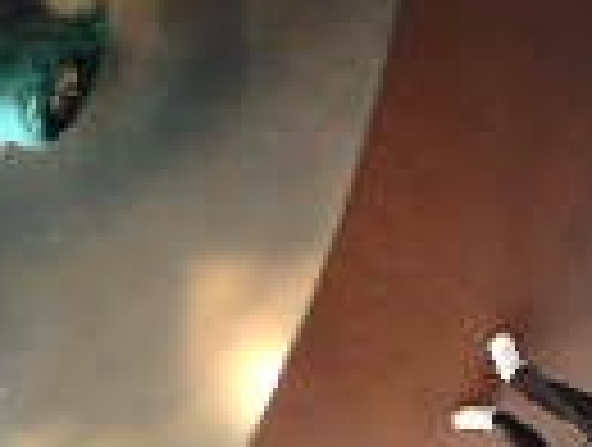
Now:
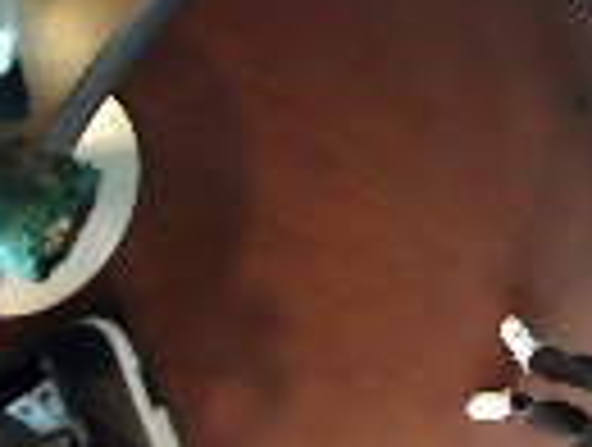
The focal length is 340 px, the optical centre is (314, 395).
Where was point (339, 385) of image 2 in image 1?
[331, 378]
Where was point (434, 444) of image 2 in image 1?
[408, 435]
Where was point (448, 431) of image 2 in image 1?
[422, 426]
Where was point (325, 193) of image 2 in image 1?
[350, 197]
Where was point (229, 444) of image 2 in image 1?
hidden
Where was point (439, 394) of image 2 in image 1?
[421, 395]
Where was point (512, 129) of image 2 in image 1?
[559, 148]
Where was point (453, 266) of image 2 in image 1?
[462, 280]
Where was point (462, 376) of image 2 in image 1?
[445, 381]
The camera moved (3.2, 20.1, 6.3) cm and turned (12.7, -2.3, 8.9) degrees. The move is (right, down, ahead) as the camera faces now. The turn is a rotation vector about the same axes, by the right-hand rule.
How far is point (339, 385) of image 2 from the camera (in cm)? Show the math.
Same point in image 1: (331, 378)
Lens distortion: small
Without the rotation = (331, 378) rotated by (-12.7, 2.3, -8.9) degrees = (348, 450)
Shift in y = 450 - 385 = 65 px
Pixels from centre = 450 - 395 = 55 px
Depth = (focal length * move down - pixels from centre * move ahead) / shift = (340 * 20.1 - 55 * 6.3) / 65 = (6834 - 346.5) / 65 = 6487.5 / 65 = 99.8 cm
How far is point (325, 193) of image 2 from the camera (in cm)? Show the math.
Same point in image 1: (350, 197)
Lens distortion: too large to triangulate
Depth by eye: about 81.6 cm
